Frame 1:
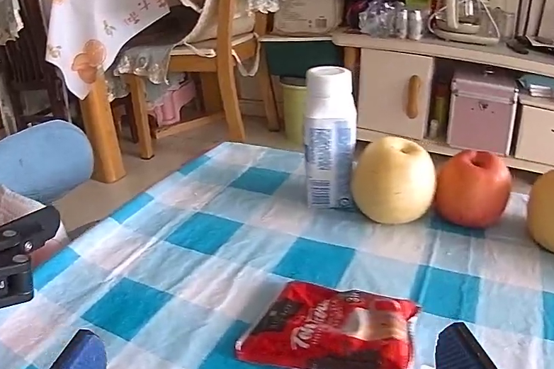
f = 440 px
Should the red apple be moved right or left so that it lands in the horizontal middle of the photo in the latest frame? left
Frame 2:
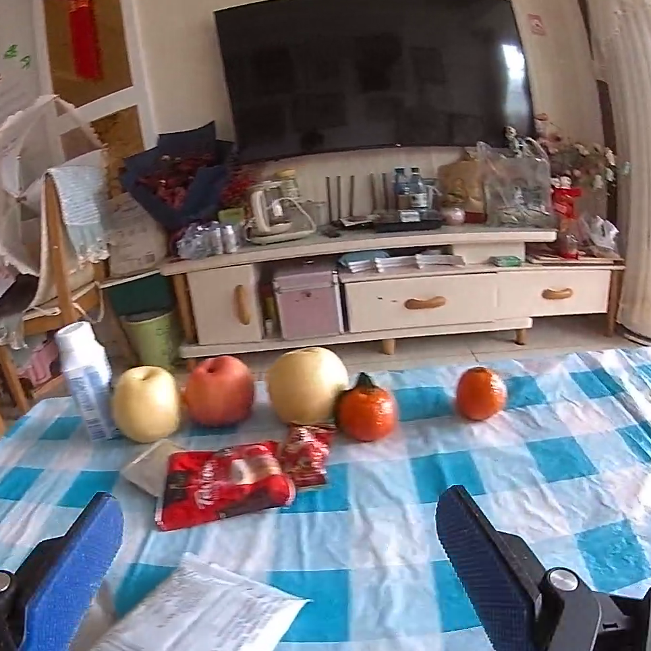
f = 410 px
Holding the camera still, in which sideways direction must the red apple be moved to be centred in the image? right
